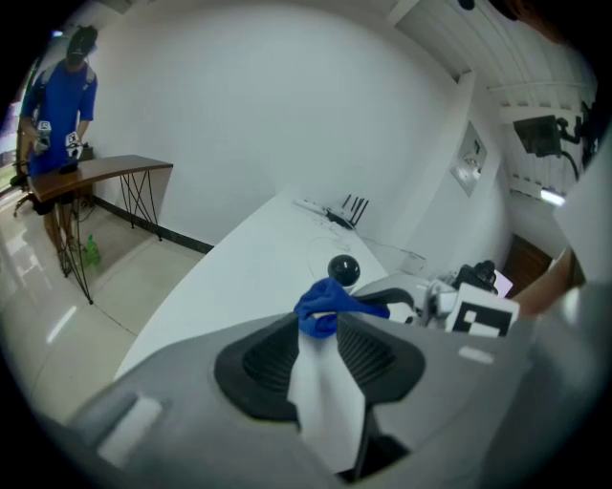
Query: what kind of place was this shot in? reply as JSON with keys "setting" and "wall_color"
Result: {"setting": "indoor room", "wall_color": "white"}
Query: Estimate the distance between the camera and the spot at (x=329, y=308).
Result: 16.4 cm
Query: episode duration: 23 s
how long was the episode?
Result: 23 seconds
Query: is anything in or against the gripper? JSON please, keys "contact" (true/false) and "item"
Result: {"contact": true, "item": "crumpled blue item"}
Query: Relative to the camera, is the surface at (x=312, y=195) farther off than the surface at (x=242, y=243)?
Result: yep
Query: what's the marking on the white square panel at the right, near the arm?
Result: It has a black and white blocky pattern, like a fiducial marker.
